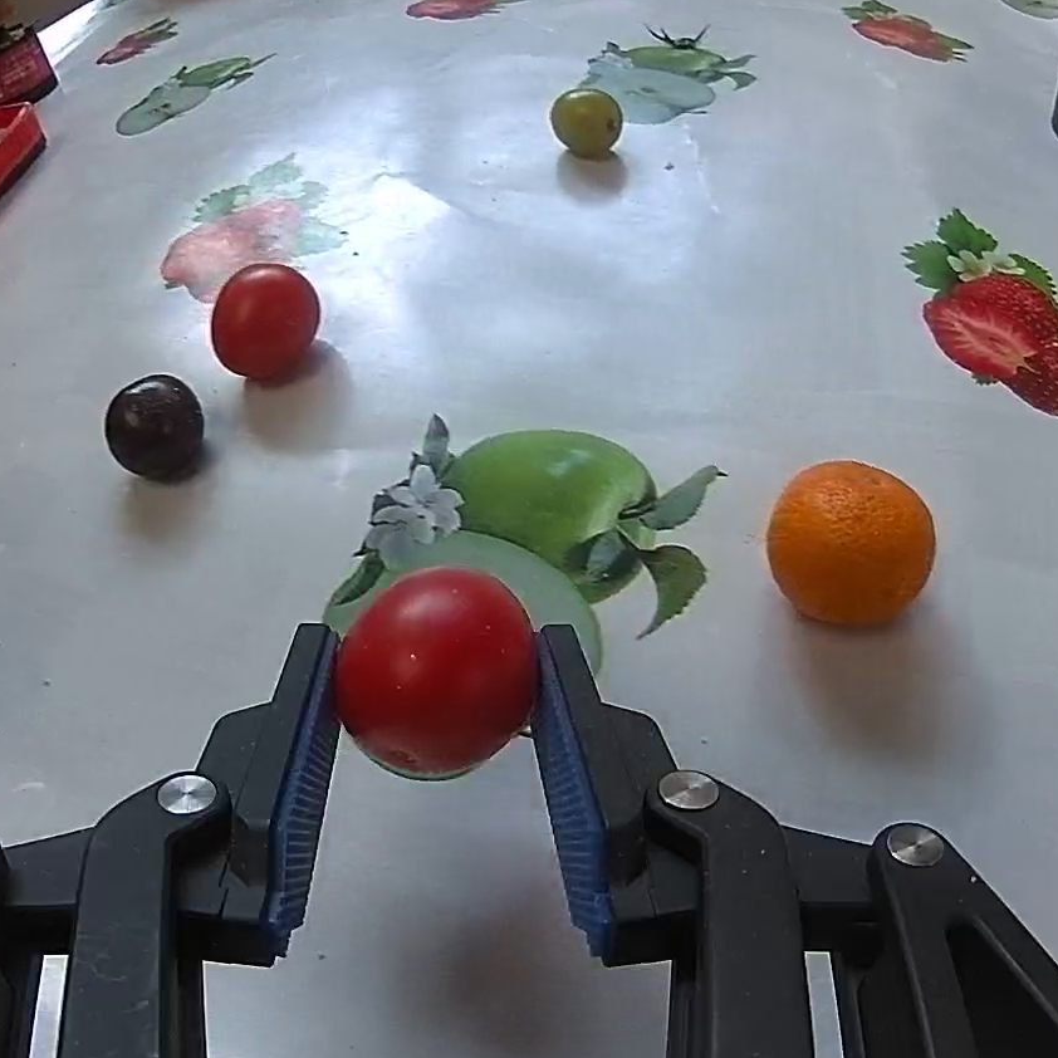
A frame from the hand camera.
How wide must the gripper open to fit around the red tomato at (434, 674) in metres? A rough figure will do. Format: JSON

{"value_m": 0.03}

I'd like the distance from the camera to the orange at (846, 533). Report lengths in metres. A rough figure will do. Format: JSON

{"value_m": 0.13}

